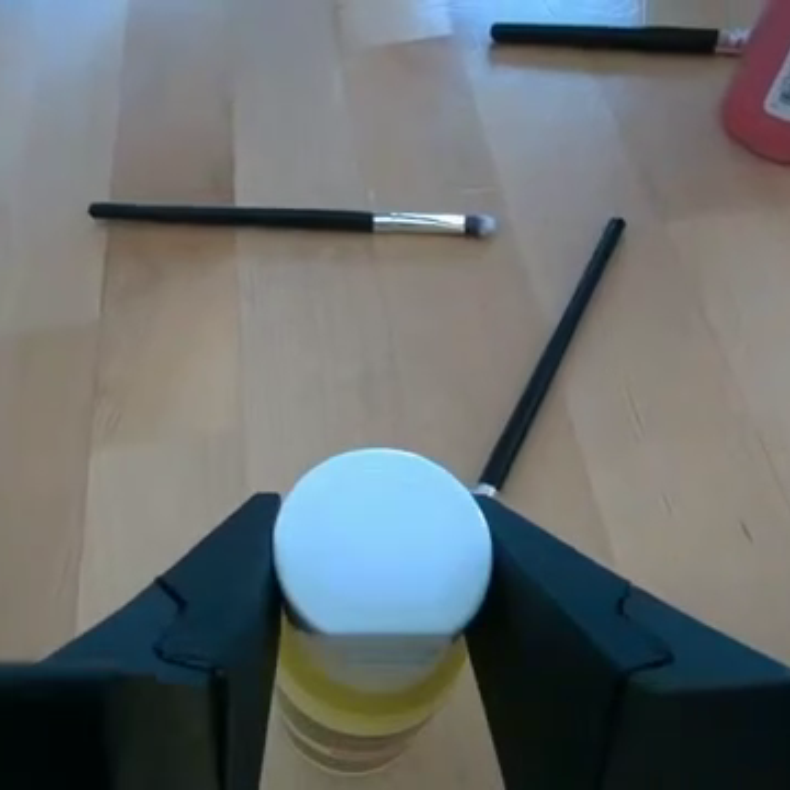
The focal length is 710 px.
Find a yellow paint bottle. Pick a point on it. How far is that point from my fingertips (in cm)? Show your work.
Where the fingertips would meet: pixel (366, 526), depth: about 11.0 cm
Yellow paint bottle: pixel (385, 551), depth: about 8.4 cm
Ahead = object depth - fingertip depth = 8.4 - 11.0 = -2.6 cm
Right of the fingertips: about 0.0 cm
Down from the fingertips: about -0.1 cm
Total distance = sqrt(ahead^2 + right^2 + down^2) = sqrt((-2.6)^2 + 0.0^2 + (-0.1)^2) = 2.6 cm
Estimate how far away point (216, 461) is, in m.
0.21
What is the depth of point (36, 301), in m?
0.25
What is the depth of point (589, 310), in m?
0.22
